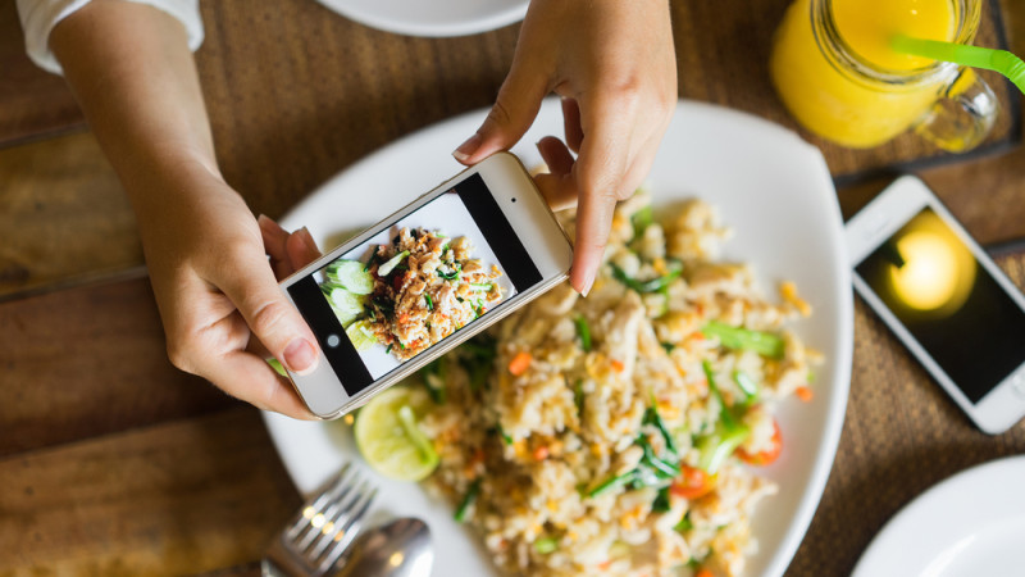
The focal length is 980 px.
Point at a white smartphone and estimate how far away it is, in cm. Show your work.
Pixel: (424, 281)
Edge pixels: (288, 376), (542, 199)
Size in pixels = sqrt((542 - 288)**2 + (376 - 199)**2) = 310 px
True size ~ 13.7 cm
Depth = focal length * true size / size in pixels = 980 * 13.7 / 310 = 43.3 cm
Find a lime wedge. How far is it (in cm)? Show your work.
Pixel: (396, 434)
Edge pixels: (387, 390), (406, 480)
Size in pixels = sqrt((406 - 387)**2 + (480 - 390)**2) = 92 px
True size ~ 5.1 cm
Depth = focal length * true size / size in pixels = 980 * 5.1 / 92 = 54.3 cm
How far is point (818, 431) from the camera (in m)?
0.540
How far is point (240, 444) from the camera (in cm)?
57.6
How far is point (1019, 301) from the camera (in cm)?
56.4
